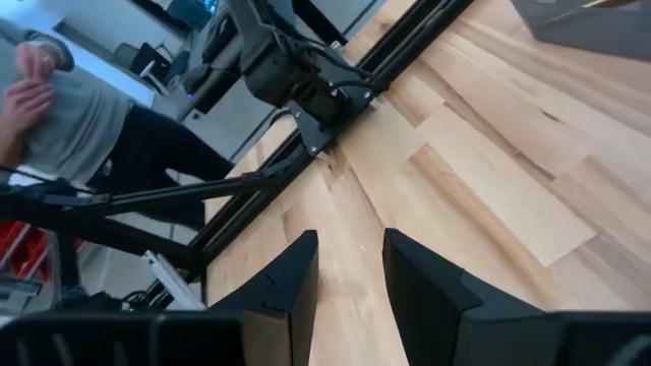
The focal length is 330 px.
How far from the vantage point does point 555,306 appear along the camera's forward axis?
22.9 cm

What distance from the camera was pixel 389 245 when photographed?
0.097 m

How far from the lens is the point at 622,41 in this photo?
0.837 ft

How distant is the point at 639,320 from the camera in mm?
35

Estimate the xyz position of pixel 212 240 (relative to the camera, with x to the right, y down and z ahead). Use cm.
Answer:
(-20.0, 10.0, 59.4)

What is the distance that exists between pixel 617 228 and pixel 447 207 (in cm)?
12.7

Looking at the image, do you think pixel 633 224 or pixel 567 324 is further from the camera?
pixel 633 224

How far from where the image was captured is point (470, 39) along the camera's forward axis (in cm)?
39.4

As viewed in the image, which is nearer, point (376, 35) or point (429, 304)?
point (429, 304)

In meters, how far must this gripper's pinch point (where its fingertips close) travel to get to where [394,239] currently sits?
0.017

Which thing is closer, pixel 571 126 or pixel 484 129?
pixel 571 126

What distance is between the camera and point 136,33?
397.7 centimetres

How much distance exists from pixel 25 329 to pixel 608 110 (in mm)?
350

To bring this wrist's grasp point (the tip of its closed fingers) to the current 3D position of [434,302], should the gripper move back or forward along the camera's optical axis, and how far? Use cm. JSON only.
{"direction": "back", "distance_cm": 4.1}

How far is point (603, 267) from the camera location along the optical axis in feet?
0.722

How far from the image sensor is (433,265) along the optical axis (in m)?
0.077

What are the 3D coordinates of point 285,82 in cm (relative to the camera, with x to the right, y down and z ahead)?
(-4.7, -12.8, 41.3)

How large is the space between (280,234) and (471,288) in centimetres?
43.7

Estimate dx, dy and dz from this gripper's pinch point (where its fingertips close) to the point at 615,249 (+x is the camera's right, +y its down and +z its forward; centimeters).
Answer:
(18.7, 2.5, 11.1)

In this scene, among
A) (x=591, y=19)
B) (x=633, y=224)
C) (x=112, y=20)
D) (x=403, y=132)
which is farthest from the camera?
(x=112, y=20)

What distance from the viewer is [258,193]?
54.5cm

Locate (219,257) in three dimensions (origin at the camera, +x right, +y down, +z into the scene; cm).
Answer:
(-18.4, 12.9, 58.4)

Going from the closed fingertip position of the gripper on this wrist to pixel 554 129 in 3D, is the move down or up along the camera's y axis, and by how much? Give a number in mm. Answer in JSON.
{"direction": "up", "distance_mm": 66}

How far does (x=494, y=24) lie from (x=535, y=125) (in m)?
0.156

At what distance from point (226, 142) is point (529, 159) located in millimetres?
2947

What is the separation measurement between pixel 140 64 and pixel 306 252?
4.447 m

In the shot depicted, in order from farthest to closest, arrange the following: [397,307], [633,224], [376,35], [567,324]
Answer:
[376,35] → [633,224] → [397,307] → [567,324]
